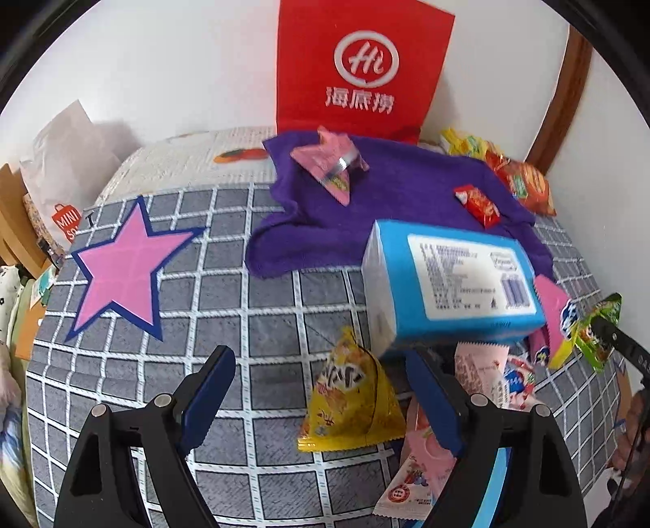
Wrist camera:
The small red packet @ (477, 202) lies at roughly 27.7 cm from the camera.
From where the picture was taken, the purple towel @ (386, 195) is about 28.3 cm away.
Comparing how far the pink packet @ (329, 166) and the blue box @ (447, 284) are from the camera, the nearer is the blue box.
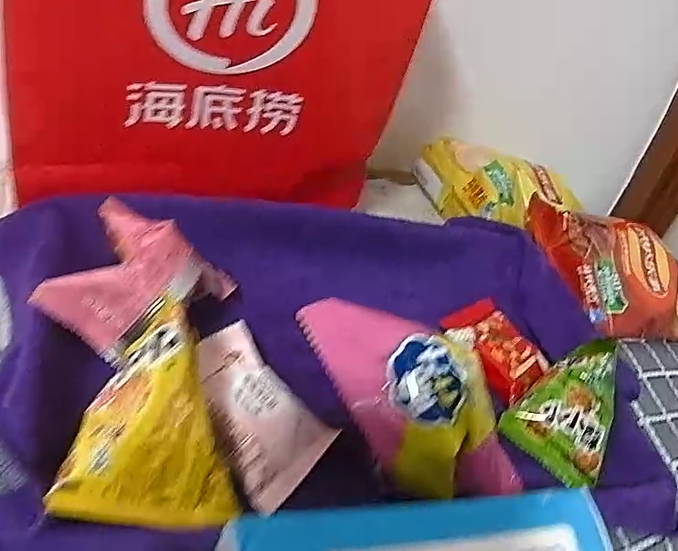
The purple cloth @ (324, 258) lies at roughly 34.9 cm from the camera.
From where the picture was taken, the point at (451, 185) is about 46.3 cm away.
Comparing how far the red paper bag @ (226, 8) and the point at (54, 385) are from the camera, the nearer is the point at (54, 385).
